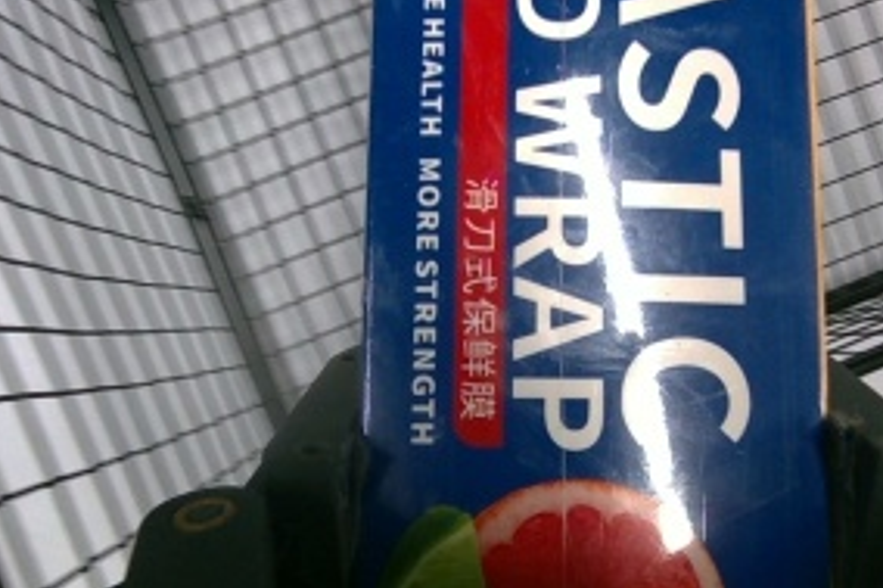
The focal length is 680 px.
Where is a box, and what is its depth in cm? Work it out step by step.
Pixel: (595, 381)
Opposite edges: (368, 367), (822, 367)
Size in the image = 822 − 368 = 454 px
Actual size ≈ 5.4 cm
Depth = focal length × actual size ÷ size in the image = 680 × 5.4 ÷ 454 = 8.1 cm
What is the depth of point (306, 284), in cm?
21.8
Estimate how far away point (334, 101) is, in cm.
21.7
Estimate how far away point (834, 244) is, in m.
0.229
